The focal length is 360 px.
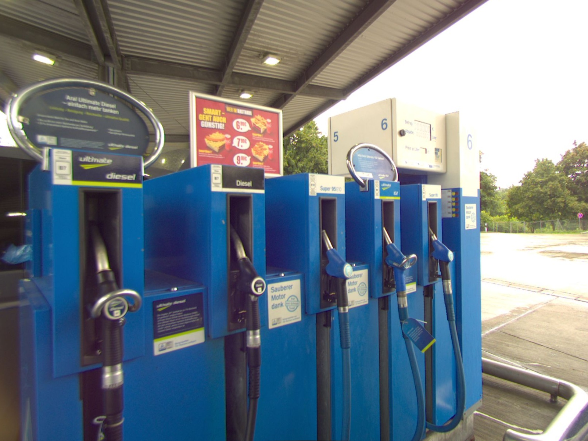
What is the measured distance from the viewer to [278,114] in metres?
1.48

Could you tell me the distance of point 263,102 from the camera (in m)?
1.61

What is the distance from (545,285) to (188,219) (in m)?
8.27

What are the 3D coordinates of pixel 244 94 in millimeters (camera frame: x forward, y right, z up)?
(1343, -182, 445)

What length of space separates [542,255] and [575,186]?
47855mm

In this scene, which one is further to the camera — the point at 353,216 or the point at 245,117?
the point at 353,216

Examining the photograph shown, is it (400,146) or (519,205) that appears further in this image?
(519,205)

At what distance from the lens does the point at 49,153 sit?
7.01 ft

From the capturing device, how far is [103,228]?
144 centimetres

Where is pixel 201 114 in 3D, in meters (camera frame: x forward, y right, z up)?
(1.44, -0.36, 0.40)

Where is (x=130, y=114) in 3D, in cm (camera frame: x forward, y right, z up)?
(107, -47, 29)

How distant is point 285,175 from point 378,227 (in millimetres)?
806

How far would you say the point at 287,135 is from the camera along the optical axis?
5.13ft

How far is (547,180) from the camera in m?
48.4

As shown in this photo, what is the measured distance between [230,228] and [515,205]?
64194mm

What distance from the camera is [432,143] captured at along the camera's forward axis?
1.83m

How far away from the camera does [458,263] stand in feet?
37.5

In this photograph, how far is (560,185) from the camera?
4588 centimetres

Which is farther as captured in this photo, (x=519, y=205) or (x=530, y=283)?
(x=519, y=205)

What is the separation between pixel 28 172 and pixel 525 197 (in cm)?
6194

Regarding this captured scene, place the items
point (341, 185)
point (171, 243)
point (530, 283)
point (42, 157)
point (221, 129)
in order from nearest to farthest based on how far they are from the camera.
point (221, 129) → point (341, 185) → point (42, 157) → point (171, 243) → point (530, 283)

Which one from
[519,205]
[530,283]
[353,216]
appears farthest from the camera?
[519,205]

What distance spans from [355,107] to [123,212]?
4.40ft
